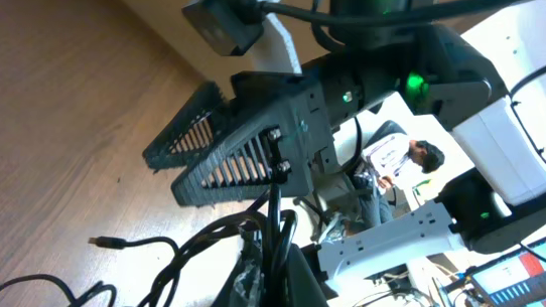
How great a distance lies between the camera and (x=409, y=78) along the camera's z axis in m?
0.262

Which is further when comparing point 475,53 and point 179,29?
point 179,29

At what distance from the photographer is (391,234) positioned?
464 millimetres

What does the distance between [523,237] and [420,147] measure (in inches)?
88.41

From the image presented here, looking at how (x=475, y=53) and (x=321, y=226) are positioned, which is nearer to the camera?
(x=475, y=53)

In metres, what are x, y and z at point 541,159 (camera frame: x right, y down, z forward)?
(0.288, 0.006, 0.343)

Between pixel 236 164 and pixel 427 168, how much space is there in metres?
2.592

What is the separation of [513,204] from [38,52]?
0.704 m

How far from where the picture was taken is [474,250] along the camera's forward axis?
1.342 feet

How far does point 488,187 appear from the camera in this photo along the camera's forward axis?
0.402 metres

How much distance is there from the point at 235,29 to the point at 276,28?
0.026 meters

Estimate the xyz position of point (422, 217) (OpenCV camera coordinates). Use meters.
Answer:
(0.206, 0.088, 0.447)

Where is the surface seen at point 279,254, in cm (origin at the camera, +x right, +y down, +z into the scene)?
(0.2, 2.5, 8.2)

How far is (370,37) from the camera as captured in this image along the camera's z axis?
230 millimetres

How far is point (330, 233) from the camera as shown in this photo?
2.574 meters

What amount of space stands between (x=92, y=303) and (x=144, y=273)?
8.0cm

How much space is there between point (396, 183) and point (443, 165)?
0.387 m

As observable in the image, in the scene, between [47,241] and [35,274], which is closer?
[35,274]

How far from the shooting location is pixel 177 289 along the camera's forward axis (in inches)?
18.97

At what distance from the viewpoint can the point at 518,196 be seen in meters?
0.368

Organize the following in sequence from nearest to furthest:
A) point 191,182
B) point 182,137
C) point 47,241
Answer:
1. point 191,182
2. point 182,137
3. point 47,241

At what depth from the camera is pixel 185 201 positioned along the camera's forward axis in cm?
17.8

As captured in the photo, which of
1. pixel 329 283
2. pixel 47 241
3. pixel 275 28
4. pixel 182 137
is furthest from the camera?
pixel 329 283
